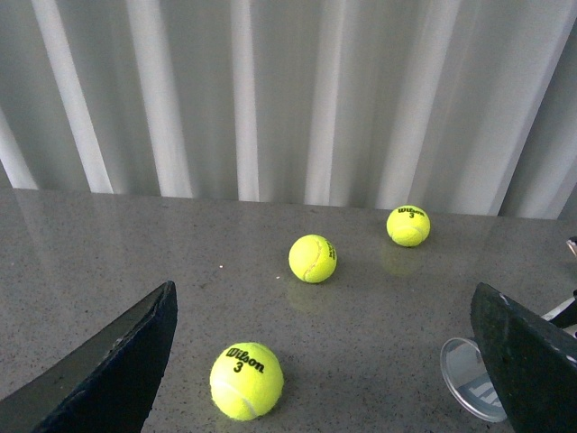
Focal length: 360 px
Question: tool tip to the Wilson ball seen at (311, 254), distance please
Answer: 38.8cm.

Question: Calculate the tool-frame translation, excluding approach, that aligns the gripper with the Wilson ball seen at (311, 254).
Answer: Right: 2.3cm, down: 21.3cm.

